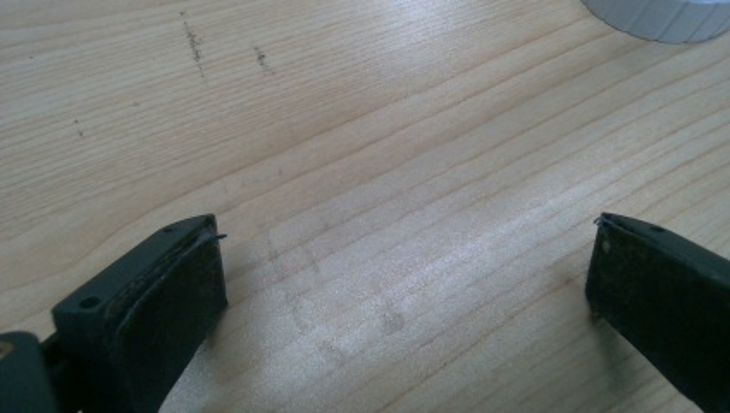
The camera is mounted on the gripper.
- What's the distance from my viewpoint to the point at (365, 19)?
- 14.2 cm.
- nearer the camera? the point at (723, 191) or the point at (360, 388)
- Closer: the point at (360, 388)
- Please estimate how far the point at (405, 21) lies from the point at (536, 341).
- Around 11.8 cm.
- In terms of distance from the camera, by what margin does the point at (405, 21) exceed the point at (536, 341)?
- By about 5.1 cm.
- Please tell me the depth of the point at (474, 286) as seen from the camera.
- That's 9.6 cm.
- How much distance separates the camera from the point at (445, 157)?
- 11.4 cm.
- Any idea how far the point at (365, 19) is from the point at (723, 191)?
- Around 12.8 cm.
